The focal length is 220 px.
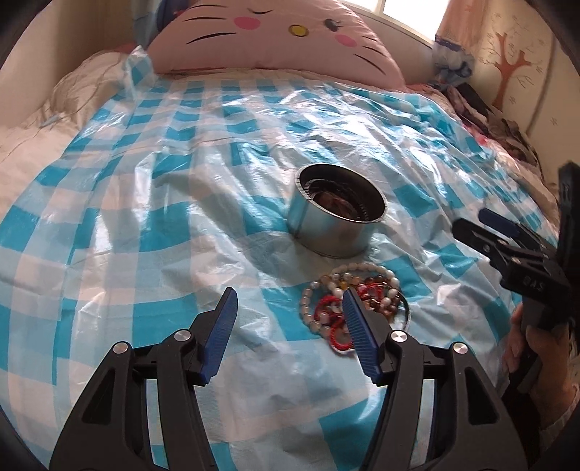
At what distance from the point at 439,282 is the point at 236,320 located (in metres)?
0.204

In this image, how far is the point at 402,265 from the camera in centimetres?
21.5

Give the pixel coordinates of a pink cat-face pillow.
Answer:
(275, 39)

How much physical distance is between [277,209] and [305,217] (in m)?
0.047

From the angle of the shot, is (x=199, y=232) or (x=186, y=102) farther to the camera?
(x=186, y=102)

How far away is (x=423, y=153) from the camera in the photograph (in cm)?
40.4

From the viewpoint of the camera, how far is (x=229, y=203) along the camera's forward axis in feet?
0.720

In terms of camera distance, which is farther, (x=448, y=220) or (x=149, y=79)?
(x=149, y=79)

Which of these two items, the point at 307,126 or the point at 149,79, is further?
the point at 149,79

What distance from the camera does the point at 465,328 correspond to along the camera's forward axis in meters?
0.156

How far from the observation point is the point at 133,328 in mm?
126

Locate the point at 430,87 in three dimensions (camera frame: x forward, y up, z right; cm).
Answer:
(89.0, 87.4, 83.8)

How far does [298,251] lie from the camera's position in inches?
8.07

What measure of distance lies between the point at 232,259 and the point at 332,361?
11.3cm

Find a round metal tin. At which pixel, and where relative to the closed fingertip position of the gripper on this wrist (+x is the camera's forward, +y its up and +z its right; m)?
(339, 223), offset (0.055, 0.045, 0.043)

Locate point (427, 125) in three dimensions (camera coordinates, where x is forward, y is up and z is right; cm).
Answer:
(55.6, 35.6, 45.2)

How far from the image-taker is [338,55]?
2.099 feet

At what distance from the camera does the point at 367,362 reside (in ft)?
0.240

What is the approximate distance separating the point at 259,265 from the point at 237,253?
2.1 cm

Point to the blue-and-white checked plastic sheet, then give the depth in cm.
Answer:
(144,217), 20.0 cm
